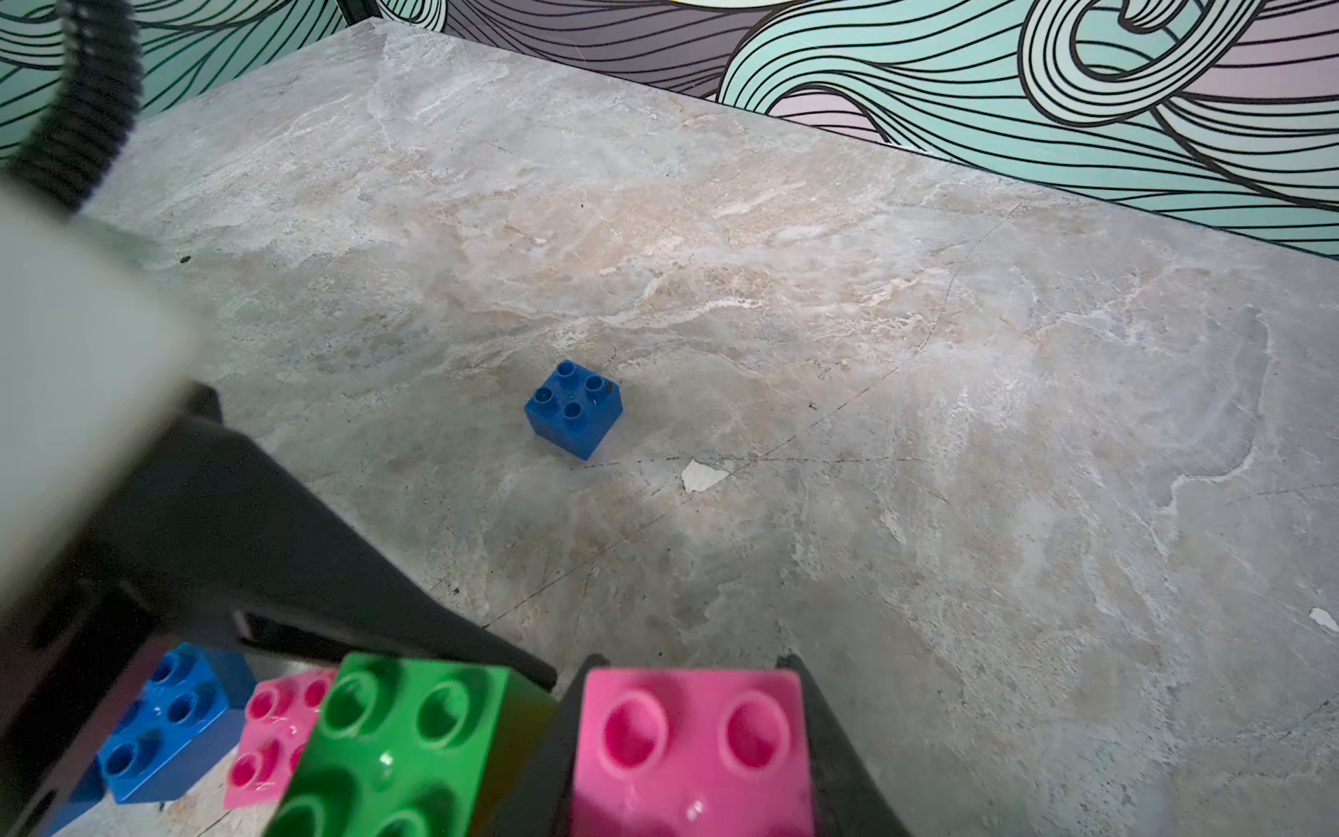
the depth at the pink brick seen at x=690, y=745? Reply in plain English.
Maybe 65 mm.

the depth at the blue brick seen at x=574, y=408? Reply in plain English.
Maybe 213 mm.

the depth at the green square brick seen at x=425, y=736? Reply in plain English.
Maybe 75 mm.

How about the blue brick seen at x=574, y=408, does it exceed 53 mm across? (yes/no)
no

What's the 3D distance the blue brick seen at x=574, y=408 to the pink brick seen at x=690, y=745? Reply in plain English.
~163 mm

